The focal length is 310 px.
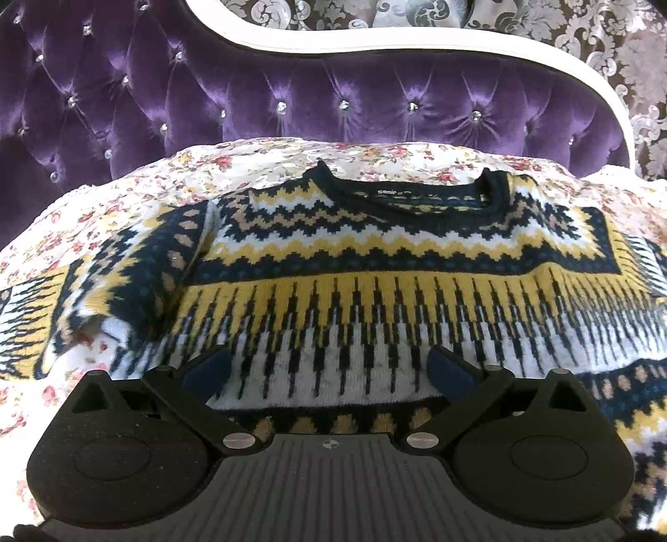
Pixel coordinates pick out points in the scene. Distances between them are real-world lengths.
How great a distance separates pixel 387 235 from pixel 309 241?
0.181ft

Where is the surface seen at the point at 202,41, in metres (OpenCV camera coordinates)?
(-0.197, -0.365, 0.343)

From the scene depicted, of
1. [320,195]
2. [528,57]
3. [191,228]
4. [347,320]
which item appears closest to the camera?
[347,320]

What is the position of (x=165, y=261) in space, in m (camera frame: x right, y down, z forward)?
(-0.094, -0.009, 0.158)

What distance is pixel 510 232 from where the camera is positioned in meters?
0.209

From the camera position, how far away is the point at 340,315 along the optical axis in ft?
0.536

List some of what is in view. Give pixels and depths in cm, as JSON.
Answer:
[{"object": "small knit sweater", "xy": [334, 267], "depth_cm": 19.2}, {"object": "floral bedspread", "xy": [271, 156], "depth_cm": 34.2}, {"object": "tufted purple headboard", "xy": [209, 92], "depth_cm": 38.0}]

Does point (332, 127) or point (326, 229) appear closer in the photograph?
point (326, 229)

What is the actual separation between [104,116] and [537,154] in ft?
2.280

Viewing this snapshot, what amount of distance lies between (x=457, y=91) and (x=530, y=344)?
0.376 m

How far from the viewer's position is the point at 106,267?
0.165 metres

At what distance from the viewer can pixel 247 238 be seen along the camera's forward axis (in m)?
0.215

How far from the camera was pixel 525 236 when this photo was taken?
0.195 m

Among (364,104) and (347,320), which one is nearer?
(347,320)

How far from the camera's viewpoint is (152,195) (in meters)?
0.295

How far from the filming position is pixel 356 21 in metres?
0.352

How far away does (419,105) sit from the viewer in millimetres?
377

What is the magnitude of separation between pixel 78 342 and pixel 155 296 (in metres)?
0.067
